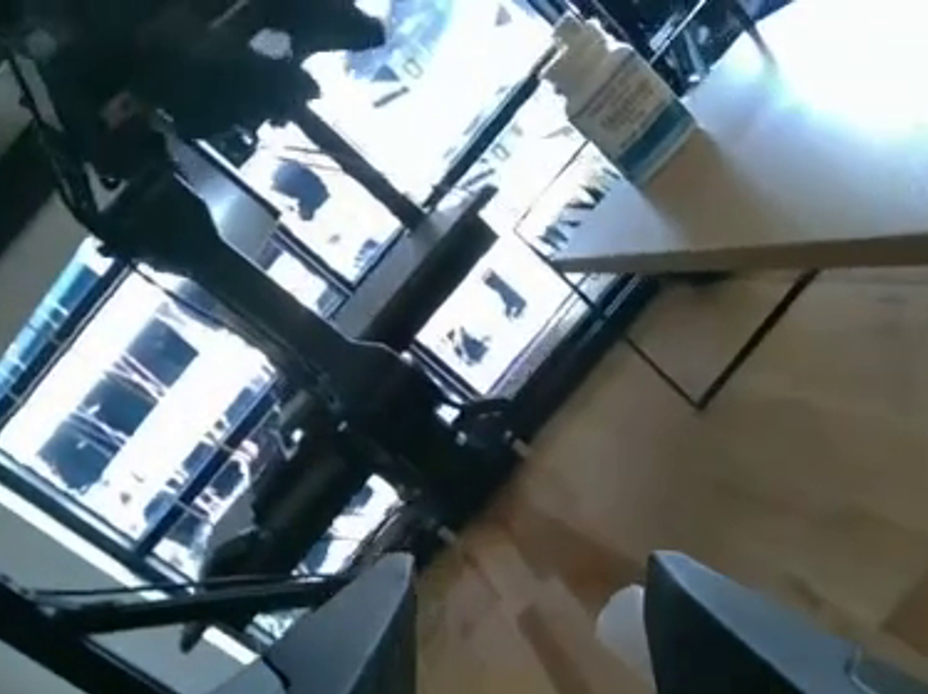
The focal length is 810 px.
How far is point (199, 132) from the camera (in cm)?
40.8
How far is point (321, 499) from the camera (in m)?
1.143
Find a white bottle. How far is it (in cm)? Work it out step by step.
Pixel: (631, 115)
Opposite edges: (576, 127), (643, 61)
Size in pixels = √((643 − 576)² + (127 − 61)²) = 94 px
Physical size ≈ 4.8 cm
Distance from the camera = focal length × physical size / size in pixels = 810 × 4.8 / 94 = 41.4 cm
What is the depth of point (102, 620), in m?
0.725
